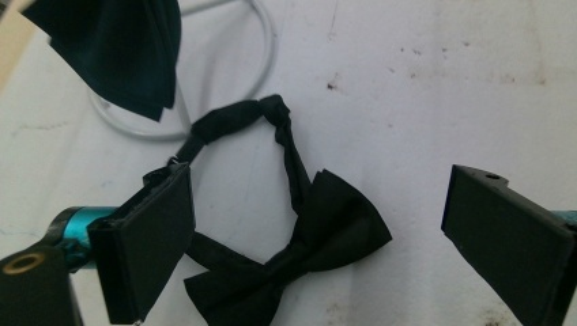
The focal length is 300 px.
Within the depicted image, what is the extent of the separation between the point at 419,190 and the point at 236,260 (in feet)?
0.339

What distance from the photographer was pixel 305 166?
17.1 cm

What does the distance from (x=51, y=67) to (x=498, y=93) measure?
31.0cm

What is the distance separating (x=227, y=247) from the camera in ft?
0.515

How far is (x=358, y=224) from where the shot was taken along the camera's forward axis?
5.65 inches

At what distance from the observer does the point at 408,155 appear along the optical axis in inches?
6.52

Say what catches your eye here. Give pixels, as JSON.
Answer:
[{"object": "bow tie", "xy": [300, 250]}]

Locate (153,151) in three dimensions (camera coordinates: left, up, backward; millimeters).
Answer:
(87, 7, -188)

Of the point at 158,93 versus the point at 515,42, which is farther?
the point at 515,42

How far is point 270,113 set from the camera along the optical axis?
0.175 meters

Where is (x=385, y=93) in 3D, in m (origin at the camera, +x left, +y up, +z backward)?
(-0.059, 0.043, -0.180)

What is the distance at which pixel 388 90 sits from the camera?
18.1cm

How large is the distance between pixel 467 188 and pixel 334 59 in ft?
0.435

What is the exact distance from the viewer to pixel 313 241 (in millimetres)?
141

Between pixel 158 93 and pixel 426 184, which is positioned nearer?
pixel 158 93

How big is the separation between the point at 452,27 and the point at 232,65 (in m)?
0.146

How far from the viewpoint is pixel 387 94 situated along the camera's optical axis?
0.180 meters

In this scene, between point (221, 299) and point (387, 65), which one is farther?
point (387, 65)
